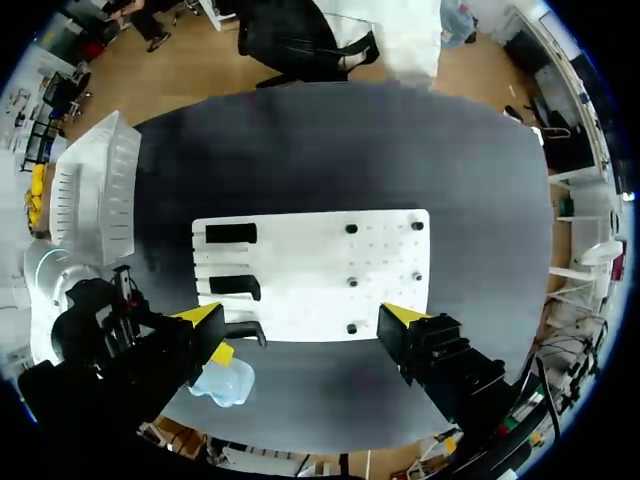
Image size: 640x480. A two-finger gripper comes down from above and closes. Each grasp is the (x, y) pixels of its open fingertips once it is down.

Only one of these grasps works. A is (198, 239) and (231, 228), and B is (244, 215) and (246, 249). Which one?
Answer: B

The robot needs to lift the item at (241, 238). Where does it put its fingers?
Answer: [[235, 215], [235, 251]]

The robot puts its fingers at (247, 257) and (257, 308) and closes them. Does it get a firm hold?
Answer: Yes

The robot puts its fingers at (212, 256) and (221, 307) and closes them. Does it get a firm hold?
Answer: Yes

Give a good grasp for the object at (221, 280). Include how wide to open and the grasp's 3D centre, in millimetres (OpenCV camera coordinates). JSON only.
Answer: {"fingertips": [[238, 265], [241, 300]], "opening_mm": 43, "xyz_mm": [-80, 59, 235]}

